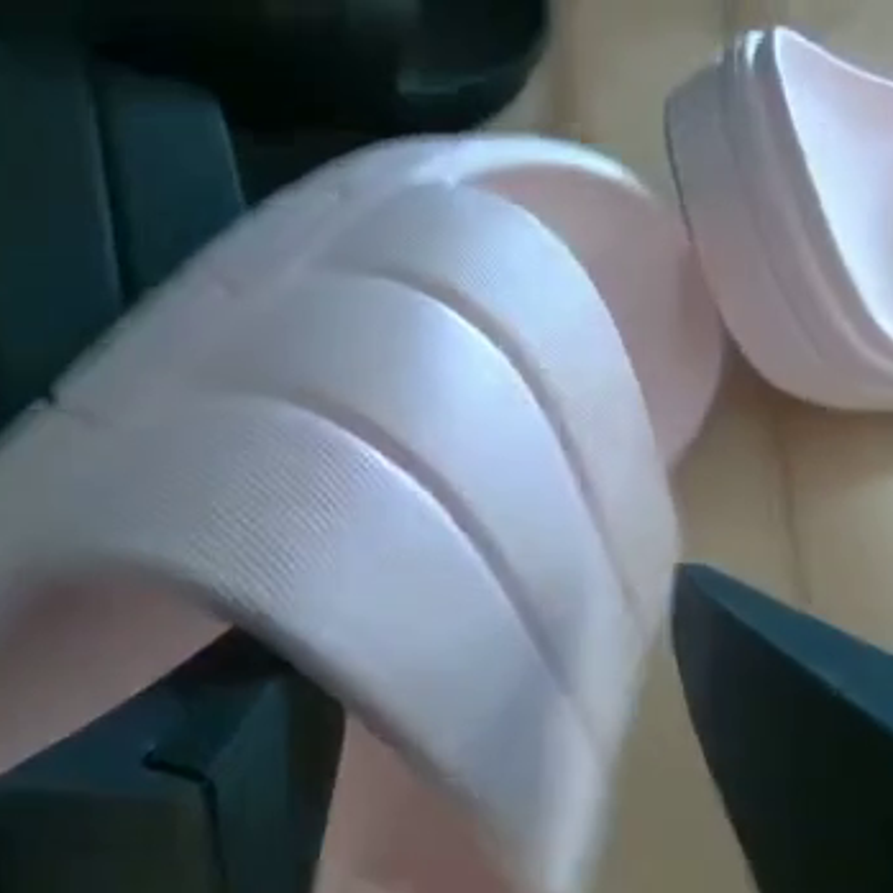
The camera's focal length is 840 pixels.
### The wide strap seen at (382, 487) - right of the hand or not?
No

